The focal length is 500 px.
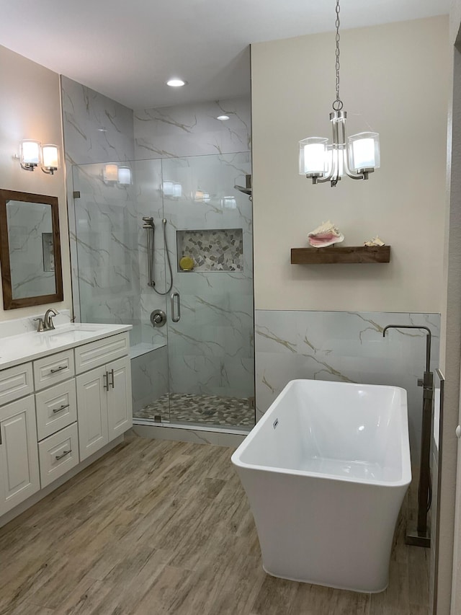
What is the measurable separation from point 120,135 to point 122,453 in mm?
2877

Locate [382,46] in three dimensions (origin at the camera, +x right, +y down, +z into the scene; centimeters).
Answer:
(98, -168, 326)

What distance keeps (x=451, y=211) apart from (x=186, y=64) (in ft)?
9.34

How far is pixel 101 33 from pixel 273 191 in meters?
1.50

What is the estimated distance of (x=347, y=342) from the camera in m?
3.54

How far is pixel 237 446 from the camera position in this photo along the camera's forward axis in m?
3.88

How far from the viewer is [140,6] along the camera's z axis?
2848mm

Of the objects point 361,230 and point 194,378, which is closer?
point 361,230

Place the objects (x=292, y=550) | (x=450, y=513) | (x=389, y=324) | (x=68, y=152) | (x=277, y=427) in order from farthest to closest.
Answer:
(x=68, y=152)
(x=389, y=324)
(x=277, y=427)
(x=292, y=550)
(x=450, y=513)

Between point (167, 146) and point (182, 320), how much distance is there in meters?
1.82

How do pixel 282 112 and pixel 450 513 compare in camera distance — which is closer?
pixel 450 513

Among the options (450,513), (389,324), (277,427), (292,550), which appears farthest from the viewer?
(389,324)

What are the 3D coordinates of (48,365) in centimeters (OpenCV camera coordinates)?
(-109, 35, 302)

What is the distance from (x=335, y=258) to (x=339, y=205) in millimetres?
381

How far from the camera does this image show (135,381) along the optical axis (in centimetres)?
424

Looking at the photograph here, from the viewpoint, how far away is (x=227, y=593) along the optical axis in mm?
2227

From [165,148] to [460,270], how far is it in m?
3.89

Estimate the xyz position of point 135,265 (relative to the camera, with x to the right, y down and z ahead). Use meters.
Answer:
(-0.84, -0.37, 4.46)

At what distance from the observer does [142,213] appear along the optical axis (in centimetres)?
427

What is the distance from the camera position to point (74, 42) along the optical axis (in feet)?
10.9

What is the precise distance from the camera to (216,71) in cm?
388

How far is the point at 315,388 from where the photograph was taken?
11.1 feet

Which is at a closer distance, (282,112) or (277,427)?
(277,427)
